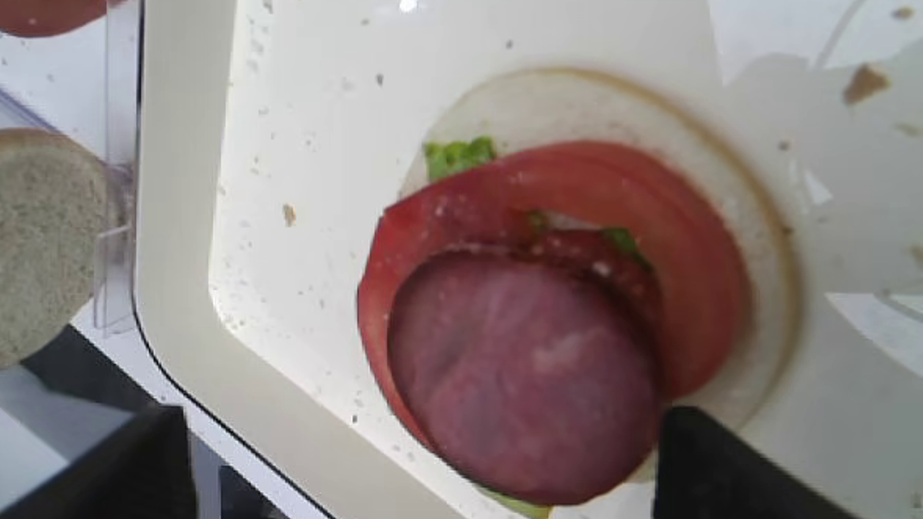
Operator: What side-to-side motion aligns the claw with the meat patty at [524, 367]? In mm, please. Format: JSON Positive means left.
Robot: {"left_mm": -20}
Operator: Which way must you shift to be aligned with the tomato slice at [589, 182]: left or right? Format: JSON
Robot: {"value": "right"}
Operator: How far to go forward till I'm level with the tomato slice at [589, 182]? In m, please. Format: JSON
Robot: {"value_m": 0.041}
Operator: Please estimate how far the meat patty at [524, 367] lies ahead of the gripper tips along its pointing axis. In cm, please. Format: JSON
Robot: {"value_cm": 3.4}
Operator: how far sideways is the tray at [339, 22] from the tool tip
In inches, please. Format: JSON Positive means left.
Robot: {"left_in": 0.8}
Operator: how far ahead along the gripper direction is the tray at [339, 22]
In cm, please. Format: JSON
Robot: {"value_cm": 10.6}
